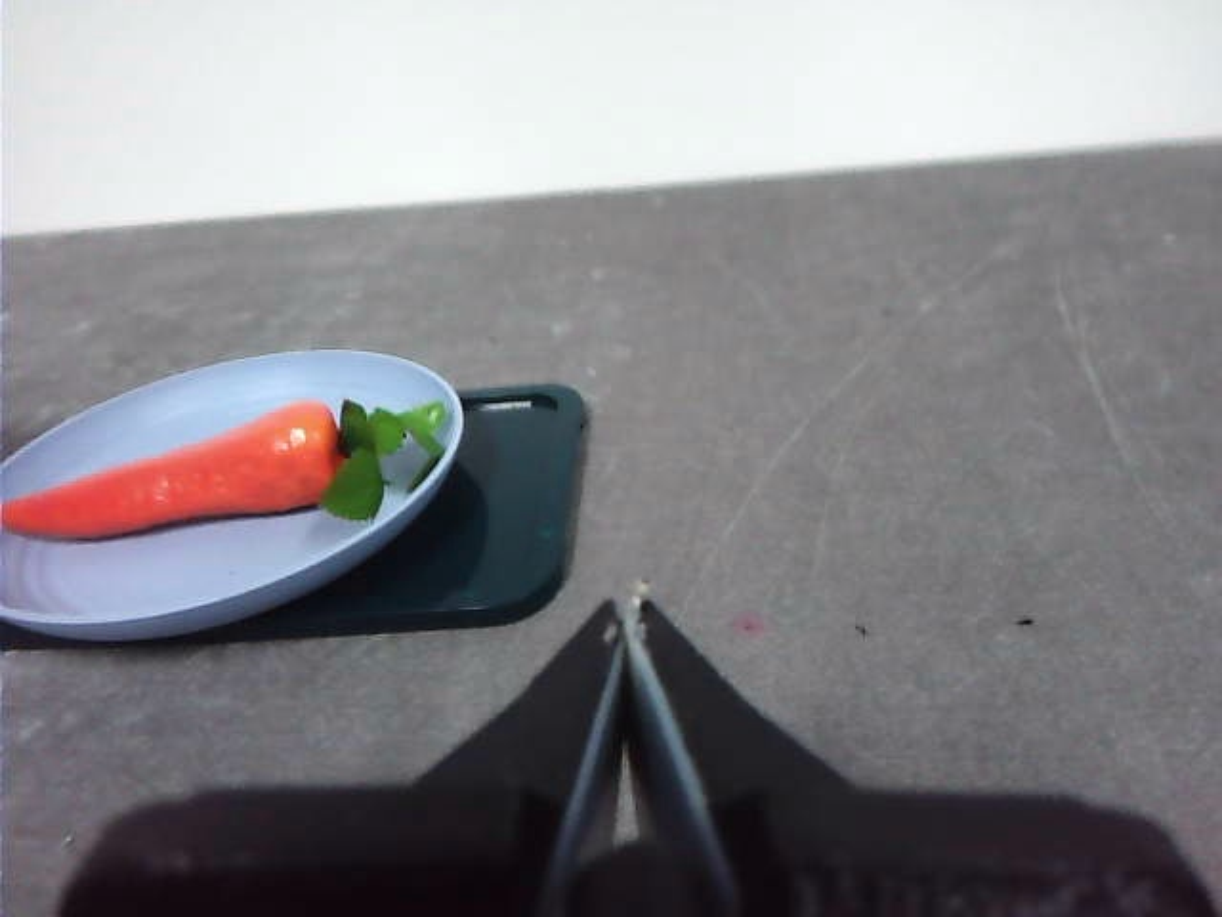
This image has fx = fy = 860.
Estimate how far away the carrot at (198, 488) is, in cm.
35.2
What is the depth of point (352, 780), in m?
0.263
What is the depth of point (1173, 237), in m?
0.544
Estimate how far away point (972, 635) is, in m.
0.284
